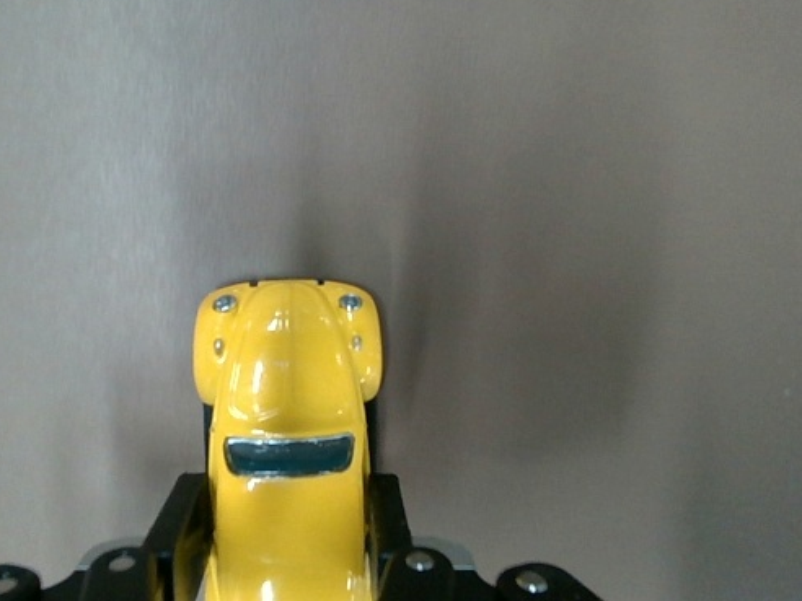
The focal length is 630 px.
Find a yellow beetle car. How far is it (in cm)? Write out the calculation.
Pixel: (286, 350)
Endpoints: (207, 466), (369, 466)
Size in the image = 369 - 207 = 162 px
Real size ≈ 3.8 cm
Distance = focal length * real size / size in the image = 630 * 3.8 / 162 = 14.8 cm
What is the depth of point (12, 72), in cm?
16.4
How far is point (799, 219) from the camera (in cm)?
17.7
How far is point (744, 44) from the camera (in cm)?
17.2
